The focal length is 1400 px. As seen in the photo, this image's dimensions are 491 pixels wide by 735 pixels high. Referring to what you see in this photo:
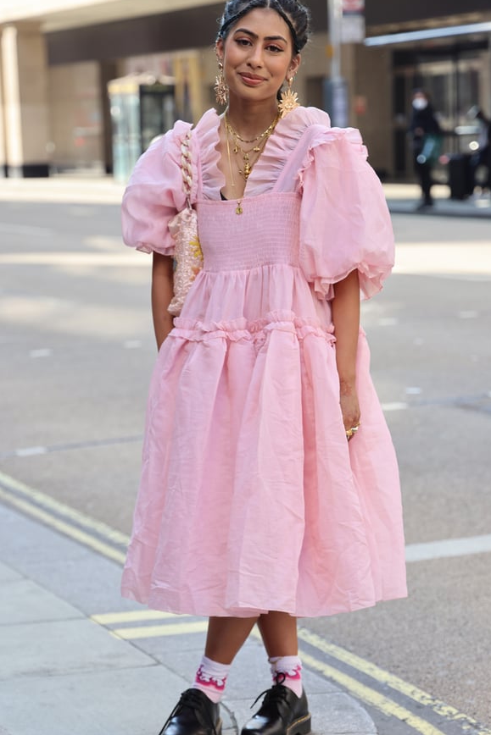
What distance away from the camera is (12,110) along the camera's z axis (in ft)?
143

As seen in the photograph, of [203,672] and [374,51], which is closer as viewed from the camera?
[203,672]

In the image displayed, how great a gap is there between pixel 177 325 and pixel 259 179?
422 mm

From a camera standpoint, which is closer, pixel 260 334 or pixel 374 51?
pixel 260 334

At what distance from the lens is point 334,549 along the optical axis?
3335 mm

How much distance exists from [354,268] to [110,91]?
36041 millimetres

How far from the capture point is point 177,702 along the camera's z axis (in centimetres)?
375

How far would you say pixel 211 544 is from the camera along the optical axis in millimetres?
3360

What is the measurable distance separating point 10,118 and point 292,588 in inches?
1659

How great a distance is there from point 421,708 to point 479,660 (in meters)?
0.43

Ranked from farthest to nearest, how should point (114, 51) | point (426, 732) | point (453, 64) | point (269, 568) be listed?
point (114, 51) > point (453, 64) > point (426, 732) > point (269, 568)

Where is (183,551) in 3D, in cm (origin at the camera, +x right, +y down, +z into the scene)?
(-15, 44, 334)

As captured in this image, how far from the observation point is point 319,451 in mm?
3340

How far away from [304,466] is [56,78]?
156ft

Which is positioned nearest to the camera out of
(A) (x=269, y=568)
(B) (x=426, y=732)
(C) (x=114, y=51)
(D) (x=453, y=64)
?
(A) (x=269, y=568)

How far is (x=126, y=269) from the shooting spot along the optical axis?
16.7 m

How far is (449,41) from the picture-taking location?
32.3 meters

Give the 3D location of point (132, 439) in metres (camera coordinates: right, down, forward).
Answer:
(-0.63, 0.40, 7.80)

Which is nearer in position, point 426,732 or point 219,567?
point 219,567

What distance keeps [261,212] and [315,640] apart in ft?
5.97

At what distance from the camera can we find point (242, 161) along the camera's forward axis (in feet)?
11.7

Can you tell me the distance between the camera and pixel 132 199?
3595 millimetres

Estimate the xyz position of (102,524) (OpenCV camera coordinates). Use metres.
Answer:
(-0.64, 0.70, 6.18)
